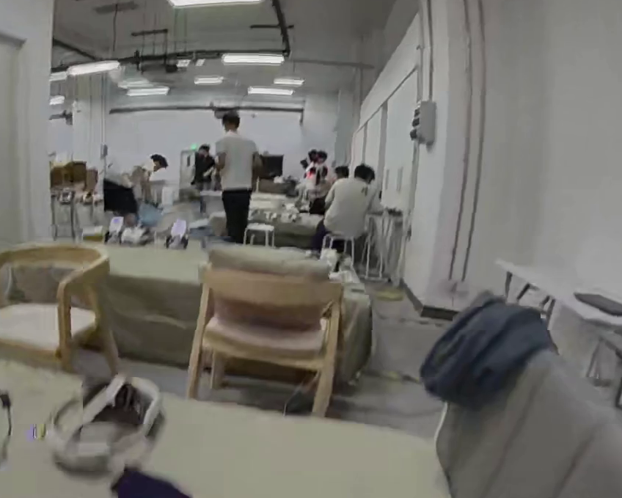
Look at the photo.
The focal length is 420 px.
<question>I'm checking: the point at (415, 488) further than 0.5m from the camera?
a. No b. Yes</question>
<answer>b. Yes</answer>
<question>Compute the depth of the point at (207, 281) in camera coordinates.
a. 2.12m b. 3.31m c. 5.19m d. 1.35m</question>
<answer>d. 1.35m</answer>
<question>What's the camera depth reading for the point at (348, 496)?
a. 0.38m b. 0.11m c. 0.20m d. 0.72m</question>
<answer>d. 0.72m</answer>
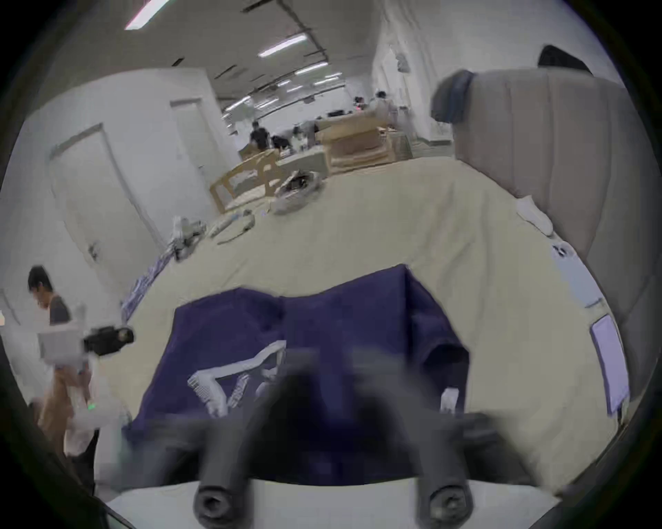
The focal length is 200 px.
<question>I'm checking: the point at (361, 186) further than 1m from the camera?
a. Yes b. No</question>
<answer>b. No</answer>
<question>Compute the depth of the point at (177, 326) in camera coordinates.
a. 0.39m b. 0.21m</question>
<answer>a. 0.39m</answer>
<question>What's the camera depth reading for the point at (428, 129)?
a. 2.58m b. 0.84m c. 4.51m d. 1.47m</question>
<answer>a. 2.58m</answer>
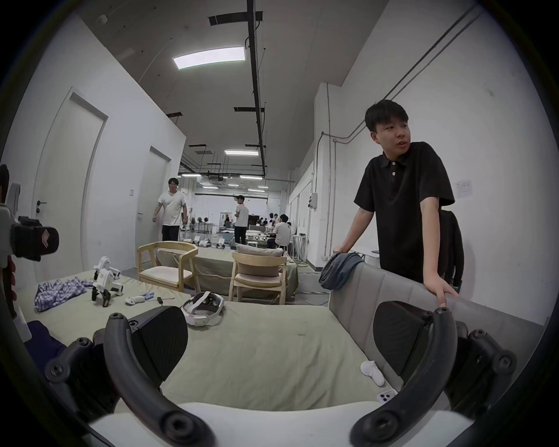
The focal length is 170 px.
<question>I'm checking: the point at (249, 139) further than 14m from the camera?
a. No b. Yes</question>
<answer>a. No</answer>
<question>Compute the depth of the point at (270, 360) in camera coordinates.
a. 0.49m b. 1.01m</question>
<answer>a. 0.49m</answer>
<question>What's the camera depth reading for the point at (370, 157)?
a. 1.82m b. 2.71m</question>
<answer>b. 2.71m</answer>
